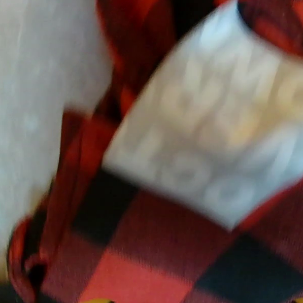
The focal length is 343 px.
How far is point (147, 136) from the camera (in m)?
0.096
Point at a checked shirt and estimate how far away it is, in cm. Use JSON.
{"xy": [184, 290], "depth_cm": 12.3}
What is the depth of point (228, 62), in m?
0.099
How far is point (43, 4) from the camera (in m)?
0.137
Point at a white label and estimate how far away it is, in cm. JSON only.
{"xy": [224, 117], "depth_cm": 9.5}
